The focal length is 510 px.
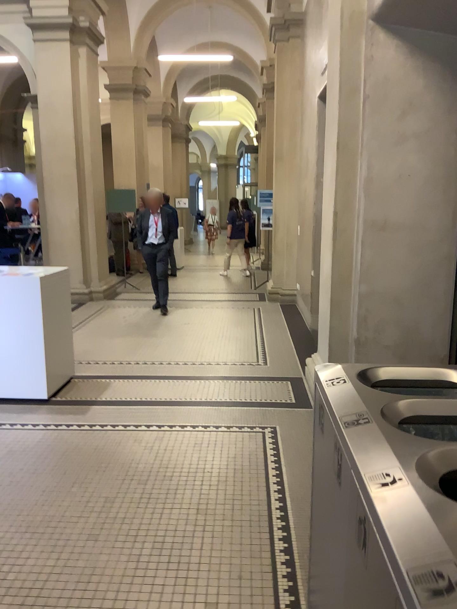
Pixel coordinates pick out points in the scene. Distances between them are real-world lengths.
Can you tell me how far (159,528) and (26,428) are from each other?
5.09 feet

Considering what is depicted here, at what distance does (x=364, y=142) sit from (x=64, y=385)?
305 cm

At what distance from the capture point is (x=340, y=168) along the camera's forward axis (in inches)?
144

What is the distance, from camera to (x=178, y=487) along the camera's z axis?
274 centimetres

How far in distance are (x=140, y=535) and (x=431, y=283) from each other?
8.09 feet

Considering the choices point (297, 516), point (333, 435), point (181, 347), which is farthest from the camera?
point (181, 347)

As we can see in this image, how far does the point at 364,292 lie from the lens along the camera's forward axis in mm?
3697

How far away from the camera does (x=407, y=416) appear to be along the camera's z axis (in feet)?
4.22

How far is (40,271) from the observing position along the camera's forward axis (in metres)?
3.98

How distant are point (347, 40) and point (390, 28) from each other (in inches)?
13.5

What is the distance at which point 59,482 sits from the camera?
110 inches

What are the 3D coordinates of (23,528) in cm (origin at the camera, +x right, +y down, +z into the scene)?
(-97, 110, 241)

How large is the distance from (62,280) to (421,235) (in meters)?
2.82

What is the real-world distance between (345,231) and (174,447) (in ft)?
6.37

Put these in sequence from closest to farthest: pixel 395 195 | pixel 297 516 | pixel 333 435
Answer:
pixel 333 435, pixel 297 516, pixel 395 195

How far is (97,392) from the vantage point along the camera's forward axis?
419 centimetres

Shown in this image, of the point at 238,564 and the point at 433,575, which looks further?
the point at 238,564

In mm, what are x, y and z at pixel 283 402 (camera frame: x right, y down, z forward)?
(440, 824, 3994)

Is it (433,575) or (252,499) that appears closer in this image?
(433,575)

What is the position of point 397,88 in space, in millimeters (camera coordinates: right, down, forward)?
(1132, -1398, 3367)

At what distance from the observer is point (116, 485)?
276 cm

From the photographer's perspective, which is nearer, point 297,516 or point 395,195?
point 297,516

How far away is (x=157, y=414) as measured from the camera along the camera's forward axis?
3760 millimetres
